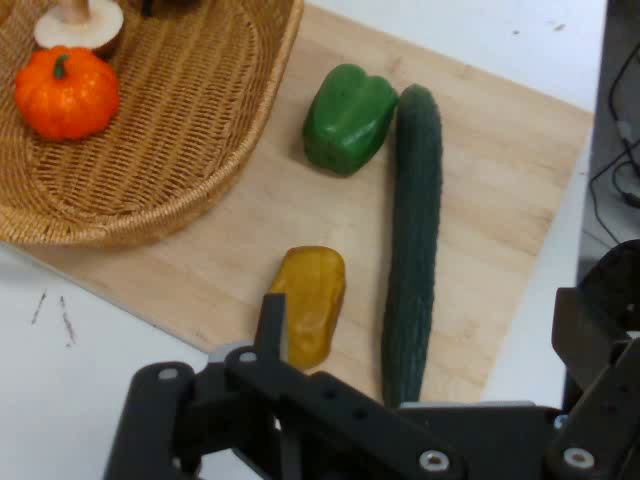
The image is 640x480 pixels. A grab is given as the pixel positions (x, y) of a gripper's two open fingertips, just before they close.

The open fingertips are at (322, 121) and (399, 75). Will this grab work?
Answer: No

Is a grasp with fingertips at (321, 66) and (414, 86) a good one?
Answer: No

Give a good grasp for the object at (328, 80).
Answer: [[304, 107], [394, 142]]

